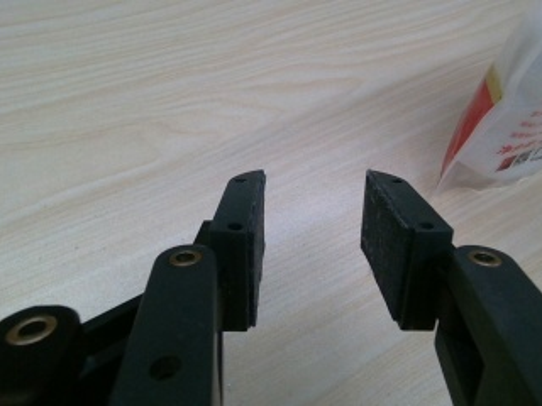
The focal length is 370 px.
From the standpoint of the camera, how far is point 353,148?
190mm

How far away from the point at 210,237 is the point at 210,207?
0.088 m

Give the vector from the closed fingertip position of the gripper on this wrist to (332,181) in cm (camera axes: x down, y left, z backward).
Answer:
(-1.8, -1.4, -6.5)

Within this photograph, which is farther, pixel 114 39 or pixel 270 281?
pixel 114 39

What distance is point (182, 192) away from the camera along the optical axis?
171 millimetres

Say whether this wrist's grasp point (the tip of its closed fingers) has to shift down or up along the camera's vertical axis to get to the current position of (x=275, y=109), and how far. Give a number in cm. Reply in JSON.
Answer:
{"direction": "up", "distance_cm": 5.9}

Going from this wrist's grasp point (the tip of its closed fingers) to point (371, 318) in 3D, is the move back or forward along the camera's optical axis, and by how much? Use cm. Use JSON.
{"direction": "forward", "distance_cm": 3.0}

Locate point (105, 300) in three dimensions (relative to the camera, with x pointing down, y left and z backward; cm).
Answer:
(3.7, 6.3, -14.3)

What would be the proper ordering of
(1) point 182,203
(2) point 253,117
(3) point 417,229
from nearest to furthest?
(3) point 417,229, (1) point 182,203, (2) point 253,117

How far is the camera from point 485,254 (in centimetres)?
7.5

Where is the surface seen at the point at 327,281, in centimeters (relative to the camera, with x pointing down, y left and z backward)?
(3.2, -2.3, -15.0)

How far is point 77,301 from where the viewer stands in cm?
14.2

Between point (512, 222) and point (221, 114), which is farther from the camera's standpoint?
point (221, 114)

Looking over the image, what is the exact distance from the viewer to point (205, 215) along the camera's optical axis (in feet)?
0.540

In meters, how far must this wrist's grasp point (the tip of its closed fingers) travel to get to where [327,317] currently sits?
0.048

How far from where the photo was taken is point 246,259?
0.081 meters

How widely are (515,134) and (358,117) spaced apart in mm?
82

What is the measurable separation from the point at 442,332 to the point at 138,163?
0.150 meters

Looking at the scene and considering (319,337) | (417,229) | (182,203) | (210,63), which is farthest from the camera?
(210,63)

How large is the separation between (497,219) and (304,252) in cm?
9.6

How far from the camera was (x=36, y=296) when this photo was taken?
142mm

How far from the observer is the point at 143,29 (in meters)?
0.234

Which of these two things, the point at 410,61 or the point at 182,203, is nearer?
the point at 182,203

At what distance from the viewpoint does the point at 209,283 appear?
6.7cm

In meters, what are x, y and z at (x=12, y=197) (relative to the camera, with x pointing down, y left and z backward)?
(-0.003, 0.112, -0.165)

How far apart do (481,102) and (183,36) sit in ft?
0.587

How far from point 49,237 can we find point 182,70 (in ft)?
0.381
